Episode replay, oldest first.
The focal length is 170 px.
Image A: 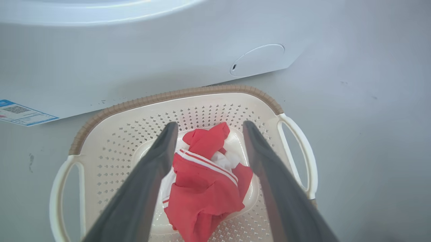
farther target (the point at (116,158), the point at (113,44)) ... point at (116,158)
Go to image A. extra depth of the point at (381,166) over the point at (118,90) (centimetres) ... 8.2
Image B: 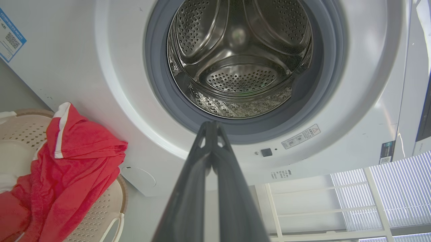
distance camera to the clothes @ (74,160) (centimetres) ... 34.1
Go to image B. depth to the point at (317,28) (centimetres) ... 24.6
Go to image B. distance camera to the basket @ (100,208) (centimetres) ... 39.9
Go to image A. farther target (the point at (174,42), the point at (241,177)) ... point at (241,177)
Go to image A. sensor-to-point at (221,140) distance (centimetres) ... 34.5
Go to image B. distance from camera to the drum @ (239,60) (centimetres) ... 66.9
